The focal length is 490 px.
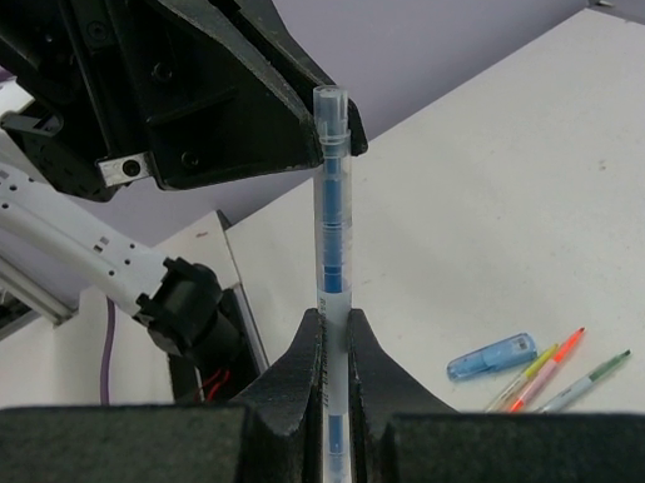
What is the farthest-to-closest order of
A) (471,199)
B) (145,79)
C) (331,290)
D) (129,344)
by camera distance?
(129,344), (471,199), (145,79), (331,290)

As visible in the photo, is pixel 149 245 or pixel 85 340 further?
pixel 149 245

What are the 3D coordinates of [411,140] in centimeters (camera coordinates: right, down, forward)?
(13.7, -15.5, 75.4)

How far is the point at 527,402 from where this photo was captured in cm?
42.5

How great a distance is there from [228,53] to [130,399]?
23.24 inches

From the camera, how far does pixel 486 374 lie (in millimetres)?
458

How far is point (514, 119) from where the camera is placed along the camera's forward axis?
0.685 metres

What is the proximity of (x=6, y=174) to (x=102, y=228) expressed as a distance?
0.302 feet

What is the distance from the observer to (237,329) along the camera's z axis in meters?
0.601

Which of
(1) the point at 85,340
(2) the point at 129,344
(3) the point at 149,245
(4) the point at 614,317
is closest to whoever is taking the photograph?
(4) the point at 614,317

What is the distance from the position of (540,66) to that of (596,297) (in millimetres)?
431

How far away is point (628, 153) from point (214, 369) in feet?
1.802

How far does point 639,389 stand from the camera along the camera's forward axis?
39.4 cm

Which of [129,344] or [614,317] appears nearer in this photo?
[614,317]

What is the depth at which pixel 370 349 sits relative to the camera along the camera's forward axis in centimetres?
11.0

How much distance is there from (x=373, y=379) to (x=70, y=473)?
2.56 inches

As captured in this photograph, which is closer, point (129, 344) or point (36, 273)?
point (129, 344)

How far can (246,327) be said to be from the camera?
0.628 meters

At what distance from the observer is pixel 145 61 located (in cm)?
15.6

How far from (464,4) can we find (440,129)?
0.694 ft

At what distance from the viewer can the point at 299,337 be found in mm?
120

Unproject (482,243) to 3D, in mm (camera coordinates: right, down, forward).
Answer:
(186, 2, 564)

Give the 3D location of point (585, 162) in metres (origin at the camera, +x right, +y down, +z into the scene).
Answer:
(0.318, -0.096, 0.580)
